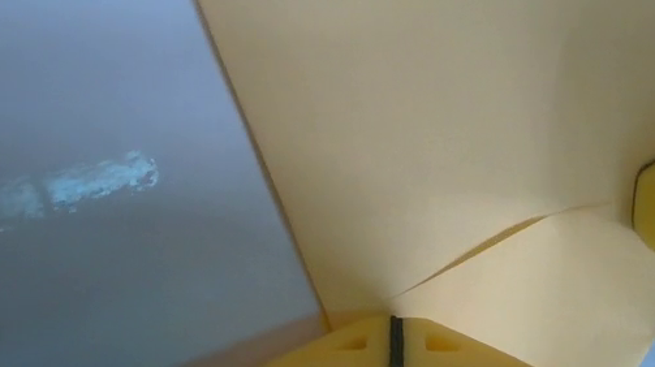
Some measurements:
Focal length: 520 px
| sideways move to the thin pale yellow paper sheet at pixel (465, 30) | right: 13 mm |
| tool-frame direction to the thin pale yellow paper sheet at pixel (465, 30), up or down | up |
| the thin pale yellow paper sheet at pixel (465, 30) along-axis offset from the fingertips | 31 mm |
